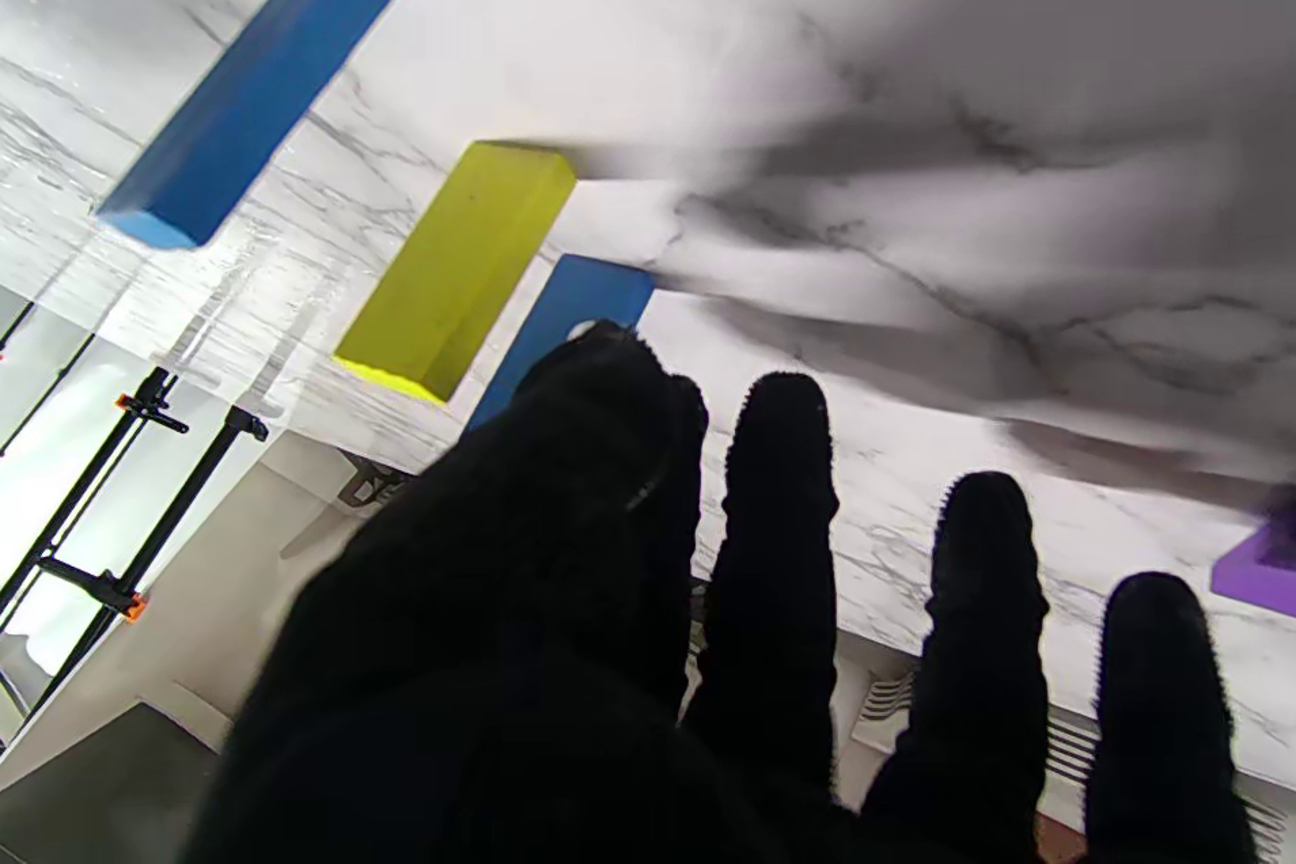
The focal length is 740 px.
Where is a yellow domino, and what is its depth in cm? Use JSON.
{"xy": [428, 315], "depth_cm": 11.2}
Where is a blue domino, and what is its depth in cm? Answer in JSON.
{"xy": [181, 189], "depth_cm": 8.4}
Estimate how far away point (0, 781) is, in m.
0.78
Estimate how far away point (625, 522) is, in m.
0.08
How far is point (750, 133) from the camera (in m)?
0.10
